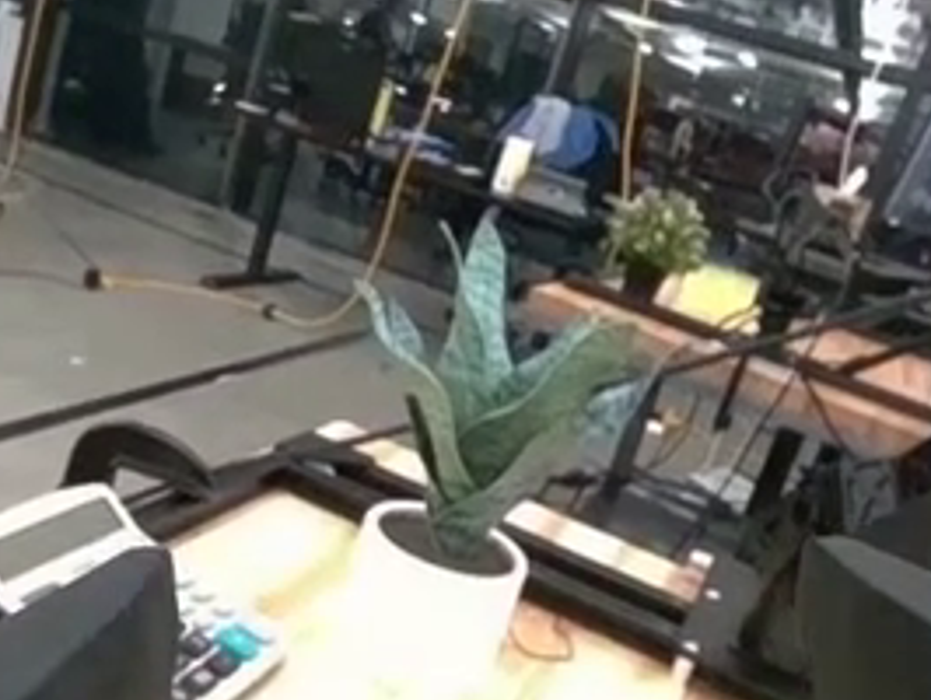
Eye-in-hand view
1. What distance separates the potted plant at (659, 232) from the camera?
About 239.6 centimeters.
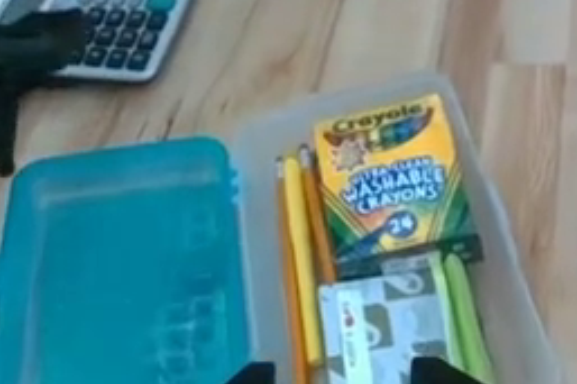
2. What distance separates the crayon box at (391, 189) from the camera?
About 38.1 centimeters.
